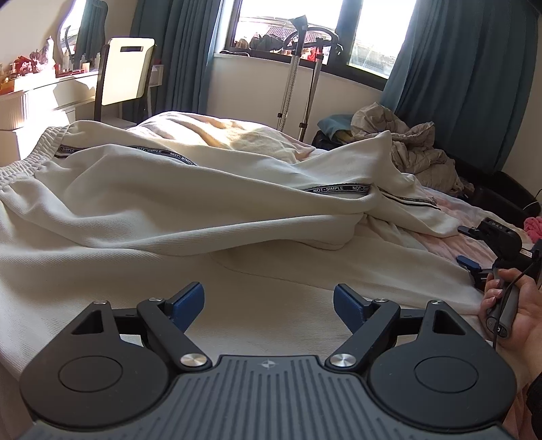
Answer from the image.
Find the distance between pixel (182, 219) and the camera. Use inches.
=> 9.6 in.
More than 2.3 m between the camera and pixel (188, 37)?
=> No.
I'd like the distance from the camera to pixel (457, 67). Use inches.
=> 43.0 in.
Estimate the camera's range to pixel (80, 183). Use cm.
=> 24.1 cm.
